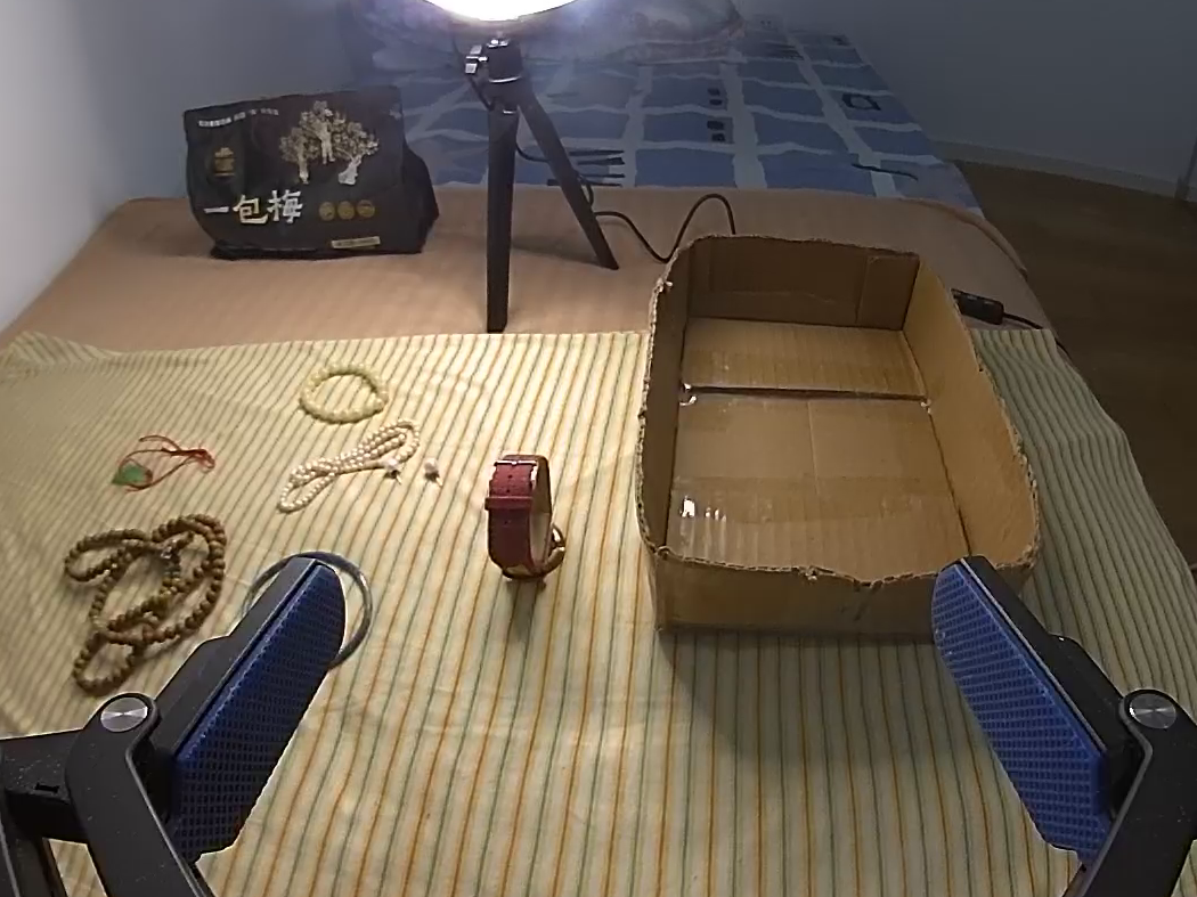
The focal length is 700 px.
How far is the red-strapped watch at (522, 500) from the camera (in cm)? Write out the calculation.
True span ≈ 5.5 cm
Edges: (518, 453), (529, 578)
Apparent span = √((529 − 518)² + (578 − 453)²) = 125 px
Depth = focal length × true span / apparent span = 700 × 5.5 / 125 = 30.8 cm
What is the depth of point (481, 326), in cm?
49.0
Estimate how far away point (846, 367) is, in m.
0.426
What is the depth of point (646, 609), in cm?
30.2
